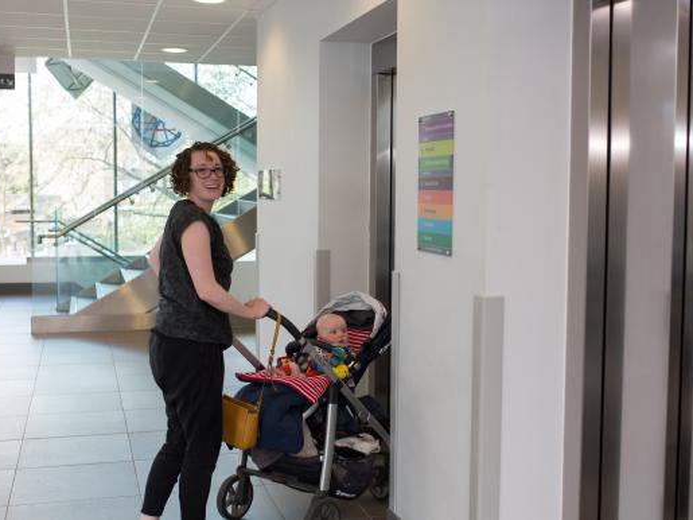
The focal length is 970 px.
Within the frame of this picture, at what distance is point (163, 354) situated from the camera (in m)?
4.07

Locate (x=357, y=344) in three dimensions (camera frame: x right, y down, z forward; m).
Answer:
(0.05, 0.41, 4.70)

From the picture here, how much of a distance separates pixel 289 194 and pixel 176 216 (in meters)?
2.52

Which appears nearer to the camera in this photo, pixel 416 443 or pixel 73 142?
pixel 416 443

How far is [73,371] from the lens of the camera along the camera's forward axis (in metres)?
8.44

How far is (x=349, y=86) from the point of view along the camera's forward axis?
5.84 m

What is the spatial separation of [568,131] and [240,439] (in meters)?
1.93

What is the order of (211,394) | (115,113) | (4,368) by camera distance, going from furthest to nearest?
(115,113)
(4,368)
(211,394)

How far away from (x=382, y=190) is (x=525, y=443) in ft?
8.32

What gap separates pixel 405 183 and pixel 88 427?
3.26 meters

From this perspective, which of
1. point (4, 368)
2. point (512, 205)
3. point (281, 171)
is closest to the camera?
point (512, 205)

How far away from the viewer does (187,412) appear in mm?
4096

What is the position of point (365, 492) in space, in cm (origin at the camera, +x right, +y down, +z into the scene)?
(10, 118, 496)

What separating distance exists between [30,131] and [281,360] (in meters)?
11.4

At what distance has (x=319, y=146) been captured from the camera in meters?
5.82

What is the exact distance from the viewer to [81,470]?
547 cm

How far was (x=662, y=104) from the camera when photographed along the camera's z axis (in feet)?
10.4

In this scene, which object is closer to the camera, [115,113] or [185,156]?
[185,156]

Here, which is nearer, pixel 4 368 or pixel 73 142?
pixel 4 368

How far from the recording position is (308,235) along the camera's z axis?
6.10 meters

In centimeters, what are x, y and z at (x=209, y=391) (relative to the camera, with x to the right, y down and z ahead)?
(-57, 55, 411)

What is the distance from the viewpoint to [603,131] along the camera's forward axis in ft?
11.4

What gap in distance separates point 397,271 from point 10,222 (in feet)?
39.2
